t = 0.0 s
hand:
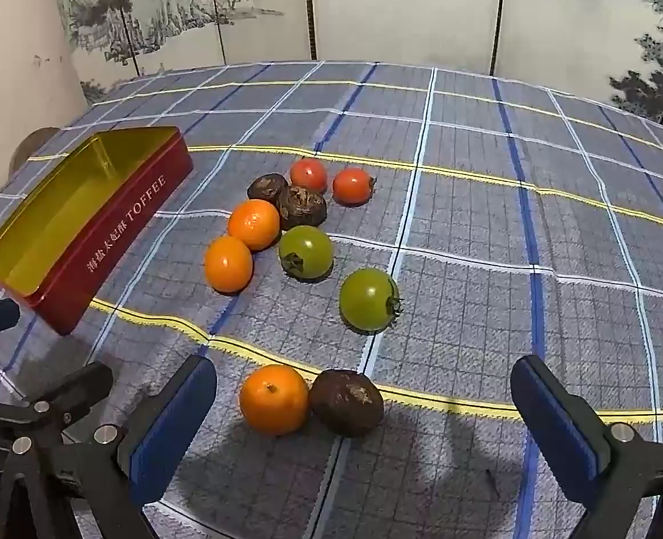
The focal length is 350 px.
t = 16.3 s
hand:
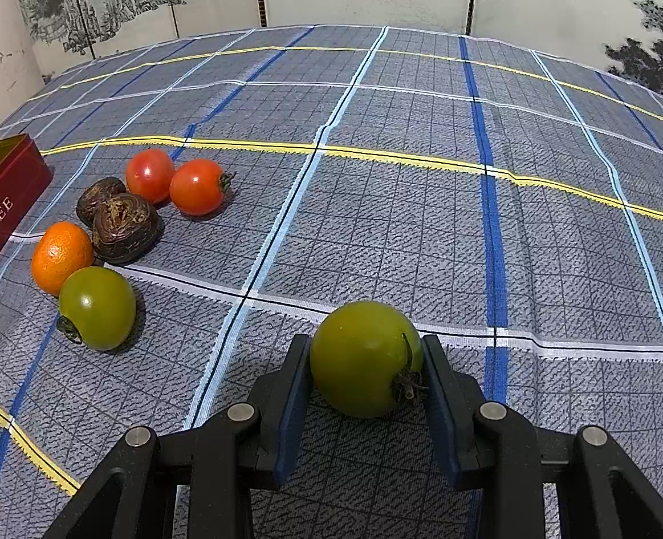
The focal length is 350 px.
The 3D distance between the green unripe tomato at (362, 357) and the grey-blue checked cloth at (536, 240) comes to 0.117 m.
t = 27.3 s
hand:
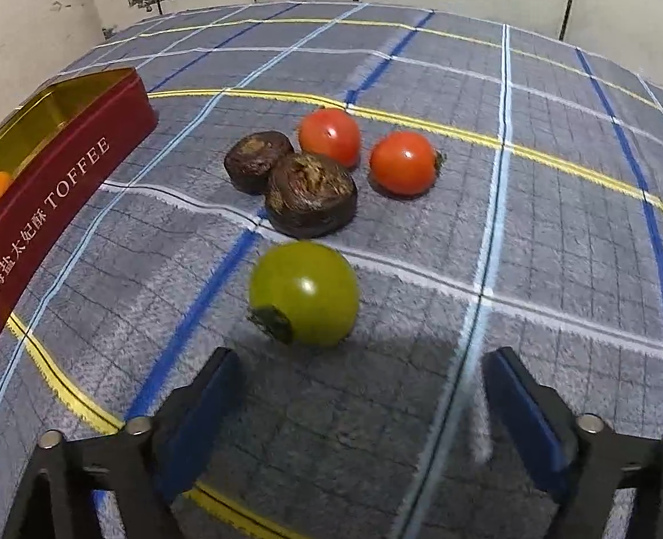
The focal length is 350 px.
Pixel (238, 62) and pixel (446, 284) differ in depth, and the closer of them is pixel (446, 284).
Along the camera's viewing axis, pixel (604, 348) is 0.108 m out.
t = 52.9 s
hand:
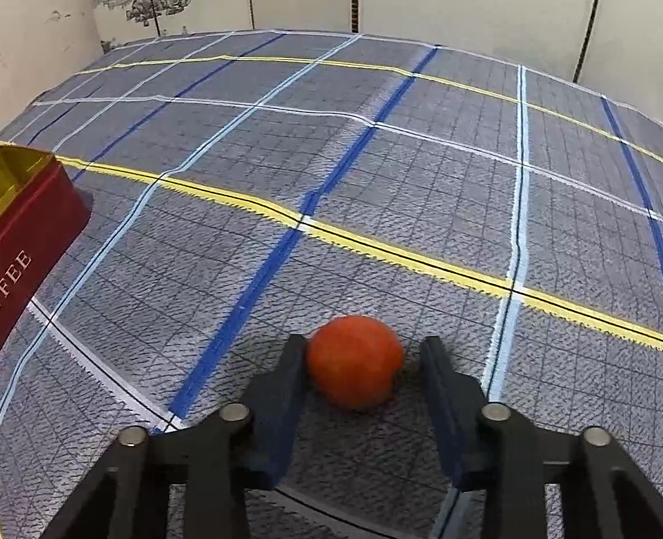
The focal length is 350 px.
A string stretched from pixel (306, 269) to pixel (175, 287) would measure 0.062 m.
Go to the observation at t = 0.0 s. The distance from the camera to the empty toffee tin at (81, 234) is 0.228 m.
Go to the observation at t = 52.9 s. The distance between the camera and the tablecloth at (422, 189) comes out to 0.182 m.
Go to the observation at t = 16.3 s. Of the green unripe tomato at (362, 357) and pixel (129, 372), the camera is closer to the green unripe tomato at (362, 357).
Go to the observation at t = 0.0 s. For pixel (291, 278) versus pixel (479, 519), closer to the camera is pixel (479, 519).
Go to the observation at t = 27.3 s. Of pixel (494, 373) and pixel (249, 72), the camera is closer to pixel (494, 373).
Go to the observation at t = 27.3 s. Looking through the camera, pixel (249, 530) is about 0.088 m away.
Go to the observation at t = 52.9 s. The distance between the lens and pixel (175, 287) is 0.151 m.
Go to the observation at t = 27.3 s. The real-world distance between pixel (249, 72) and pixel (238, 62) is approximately 0.039 m.
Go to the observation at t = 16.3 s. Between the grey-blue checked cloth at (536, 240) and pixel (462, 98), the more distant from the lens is pixel (462, 98).
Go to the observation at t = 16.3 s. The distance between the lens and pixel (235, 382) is 0.124 m.
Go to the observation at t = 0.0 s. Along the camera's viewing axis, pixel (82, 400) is 0.112 m out.
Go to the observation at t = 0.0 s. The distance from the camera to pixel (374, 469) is 0.160 m.
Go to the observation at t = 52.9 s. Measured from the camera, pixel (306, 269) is 0.154 m away.
